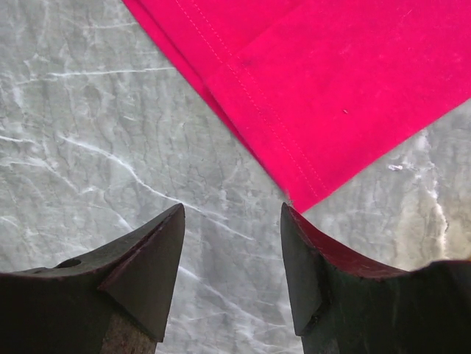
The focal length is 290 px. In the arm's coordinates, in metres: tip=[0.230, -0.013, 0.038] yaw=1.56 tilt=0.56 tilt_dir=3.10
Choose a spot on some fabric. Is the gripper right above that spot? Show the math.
Fabric: at (321, 84)
Spot straight below the gripper: (232, 189)
Gap right in the picture ≈ 0.049 m
Gap up in the picture ≈ 0.062 m
Picture right, in the arm's axes = (cos(yaw), sin(yaw)) = (cos(1.56), sin(1.56)) = (0.011, 1.000)
Picture up, in the arm's axes = (-sin(yaw), cos(yaw)) = (-1.000, 0.011)
Move = gap right · picture right + gap up · picture up = 0.049 · (0.011, 1.000) + 0.062 · (-1.000, 0.011) = (-0.061, 0.050) m
Target = tip + move = (0.230, -0.013) + (-0.061, 0.050) = (0.169, 0.037) m
Length of the move = √((-0.061)² + 0.050²) = 0.079 m
Lined up (within 0.02 m)? 0.079 ≥ 0.02, so no
